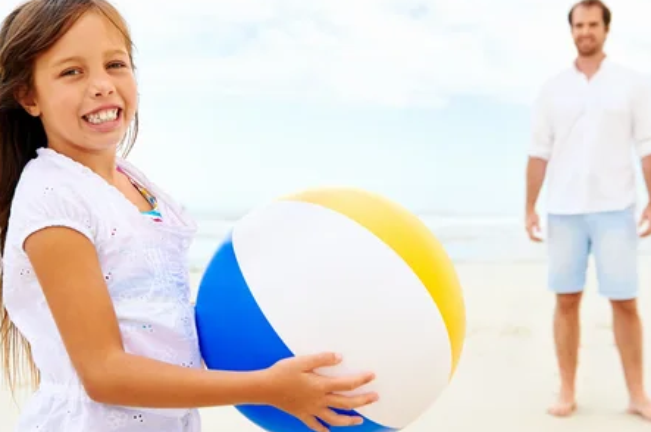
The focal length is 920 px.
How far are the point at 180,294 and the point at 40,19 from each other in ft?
2.19

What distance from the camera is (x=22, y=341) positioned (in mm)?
2290

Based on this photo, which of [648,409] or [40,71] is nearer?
[40,71]

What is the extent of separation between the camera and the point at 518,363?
6.22 m

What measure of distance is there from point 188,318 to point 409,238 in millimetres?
563

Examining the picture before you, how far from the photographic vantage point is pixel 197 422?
2158 mm

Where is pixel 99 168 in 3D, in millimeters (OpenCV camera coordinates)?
(-516, -109, 2084)

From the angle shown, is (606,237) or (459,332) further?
(606,237)

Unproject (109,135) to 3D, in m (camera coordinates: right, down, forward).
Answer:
(-0.47, -0.17, 2.00)

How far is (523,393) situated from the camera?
5.50 m

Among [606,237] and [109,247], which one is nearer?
[109,247]

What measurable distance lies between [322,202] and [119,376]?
70 centimetres

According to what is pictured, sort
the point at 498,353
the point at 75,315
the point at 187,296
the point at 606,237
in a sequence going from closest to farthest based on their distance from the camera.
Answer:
1. the point at 75,315
2. the point at 187,296
3. the point at 606,237
4. the point at 498,353

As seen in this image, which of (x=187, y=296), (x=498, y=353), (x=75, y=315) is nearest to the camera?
(x=75, y=315)

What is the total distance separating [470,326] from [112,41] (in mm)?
5845

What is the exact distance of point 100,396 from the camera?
1.81 meters

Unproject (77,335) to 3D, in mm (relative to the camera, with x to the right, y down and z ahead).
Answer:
(-484, 233, 1787)

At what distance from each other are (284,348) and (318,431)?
0.20 m

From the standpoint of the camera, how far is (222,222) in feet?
66.8

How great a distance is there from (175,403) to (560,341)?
3748 millimetres

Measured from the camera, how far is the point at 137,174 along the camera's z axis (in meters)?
2.31

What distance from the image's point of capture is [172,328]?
2.00 m

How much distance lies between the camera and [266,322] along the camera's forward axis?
82.4 inches
